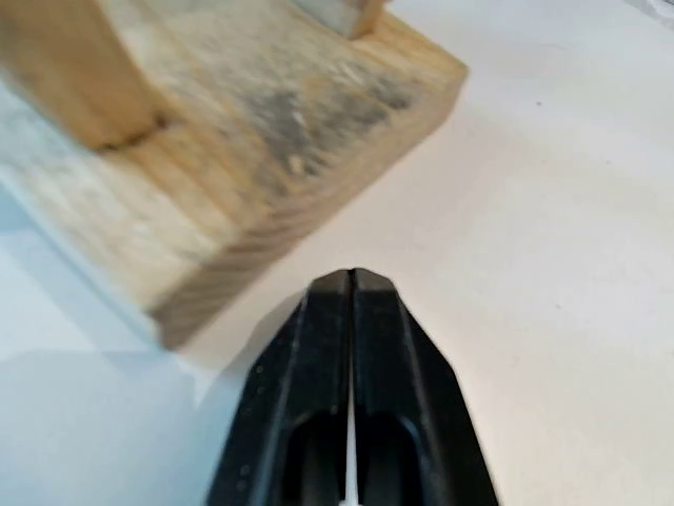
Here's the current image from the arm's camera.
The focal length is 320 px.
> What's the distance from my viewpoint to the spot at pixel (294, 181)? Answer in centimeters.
8.7 cm
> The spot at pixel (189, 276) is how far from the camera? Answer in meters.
0.073 m
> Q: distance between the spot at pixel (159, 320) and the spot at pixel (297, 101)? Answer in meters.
0.074 m
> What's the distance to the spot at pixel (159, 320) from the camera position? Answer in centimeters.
7.6 cm
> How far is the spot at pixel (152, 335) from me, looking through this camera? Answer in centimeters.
8.3 cm
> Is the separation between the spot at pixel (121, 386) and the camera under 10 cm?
yes
